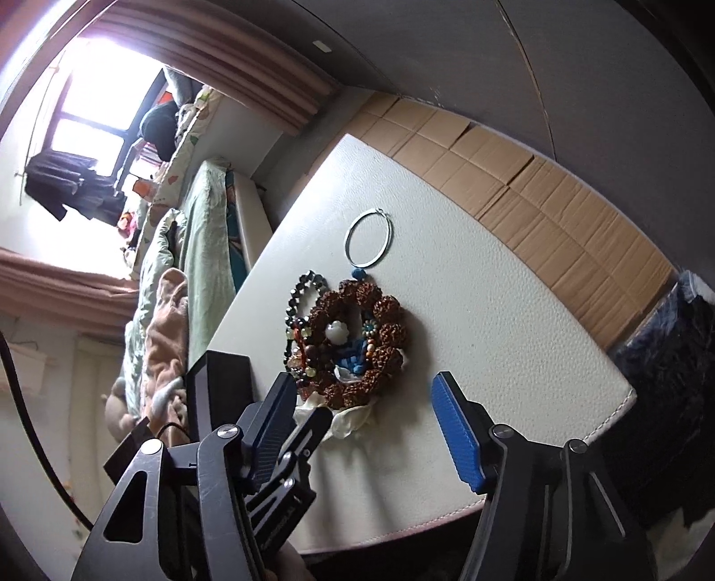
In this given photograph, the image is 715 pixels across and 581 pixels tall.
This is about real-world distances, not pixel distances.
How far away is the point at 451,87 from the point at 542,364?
0.801 meters

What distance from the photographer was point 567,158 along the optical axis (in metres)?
0.421

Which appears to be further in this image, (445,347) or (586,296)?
(586,296)

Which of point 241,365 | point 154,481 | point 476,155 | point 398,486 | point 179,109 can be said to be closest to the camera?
point 154,481

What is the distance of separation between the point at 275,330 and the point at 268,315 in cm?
2.7

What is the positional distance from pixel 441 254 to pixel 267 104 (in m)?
1.510

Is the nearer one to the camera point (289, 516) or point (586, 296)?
point (289, 516)

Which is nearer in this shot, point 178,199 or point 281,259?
point 281,259

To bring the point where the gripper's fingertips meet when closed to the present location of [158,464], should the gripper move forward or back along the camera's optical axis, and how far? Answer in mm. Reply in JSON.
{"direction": "back", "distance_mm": 75}

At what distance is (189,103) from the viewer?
1.084 meters

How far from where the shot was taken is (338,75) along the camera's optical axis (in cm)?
111.8

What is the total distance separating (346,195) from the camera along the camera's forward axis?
253 millimetres

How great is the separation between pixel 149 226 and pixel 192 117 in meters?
0.766

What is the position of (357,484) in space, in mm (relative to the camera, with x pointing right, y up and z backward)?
(-3, -132, -176)

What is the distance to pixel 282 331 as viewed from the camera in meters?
0.282

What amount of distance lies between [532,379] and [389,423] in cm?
9.7

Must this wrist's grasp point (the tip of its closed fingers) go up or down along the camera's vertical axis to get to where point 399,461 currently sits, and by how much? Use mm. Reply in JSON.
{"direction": "down", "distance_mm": 64}

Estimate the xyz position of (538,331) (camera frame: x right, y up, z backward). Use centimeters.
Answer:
(9.1, -1.2, -12.1)

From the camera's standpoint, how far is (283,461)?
0.157m

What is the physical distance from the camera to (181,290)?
0.618 m

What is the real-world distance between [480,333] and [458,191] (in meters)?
0.635

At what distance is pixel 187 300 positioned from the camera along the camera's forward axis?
1.965 feet

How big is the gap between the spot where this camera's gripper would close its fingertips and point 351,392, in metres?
0.047

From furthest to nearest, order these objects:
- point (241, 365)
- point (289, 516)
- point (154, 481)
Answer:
point (241, 365)
point (289, 516)
point (154, 481)

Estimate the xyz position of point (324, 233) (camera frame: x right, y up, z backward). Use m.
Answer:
(-0.037, 0.074, -0.265)

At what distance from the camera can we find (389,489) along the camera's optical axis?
0.517 feet

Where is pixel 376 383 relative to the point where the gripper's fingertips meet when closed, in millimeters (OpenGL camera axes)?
(8, -10, -37)
